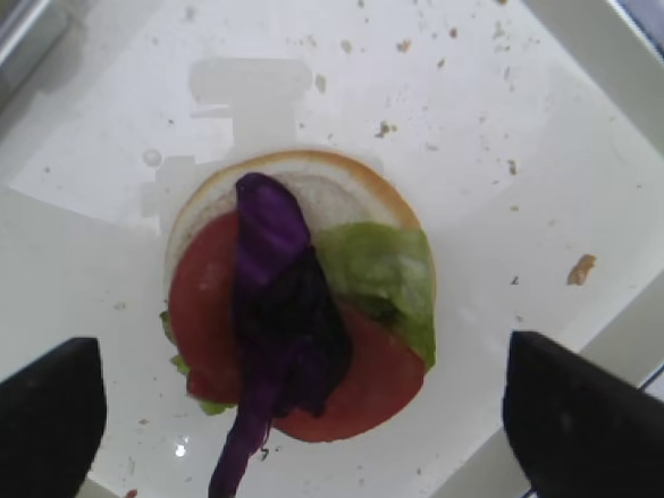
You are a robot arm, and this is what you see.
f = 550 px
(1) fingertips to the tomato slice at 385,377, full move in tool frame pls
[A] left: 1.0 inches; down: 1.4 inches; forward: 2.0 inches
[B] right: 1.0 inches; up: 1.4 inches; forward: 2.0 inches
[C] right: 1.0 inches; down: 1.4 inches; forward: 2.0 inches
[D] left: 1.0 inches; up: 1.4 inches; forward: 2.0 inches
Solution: [C] right: 1.0 inches; down: 1.4 inches; forward: 2.0 inches
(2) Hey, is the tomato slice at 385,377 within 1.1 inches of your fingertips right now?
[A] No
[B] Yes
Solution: [A] No
